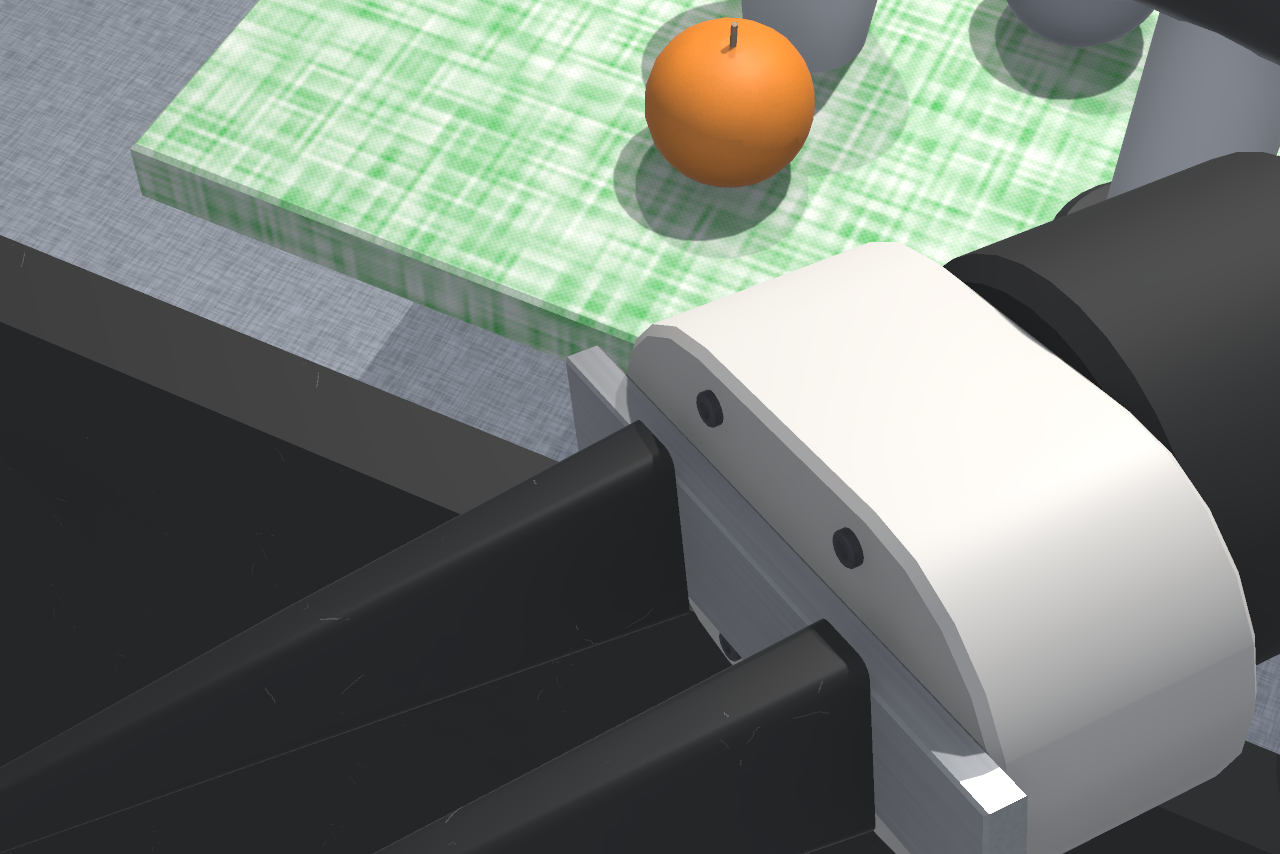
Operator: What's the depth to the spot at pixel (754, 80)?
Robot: 74.2 cm
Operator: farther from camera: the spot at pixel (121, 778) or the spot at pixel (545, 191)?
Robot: the spot at pixel (545, 191)
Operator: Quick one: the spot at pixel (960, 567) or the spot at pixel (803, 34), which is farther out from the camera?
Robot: the spot at pixel (803, 34)
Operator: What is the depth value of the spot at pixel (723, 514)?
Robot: 27.5 cm
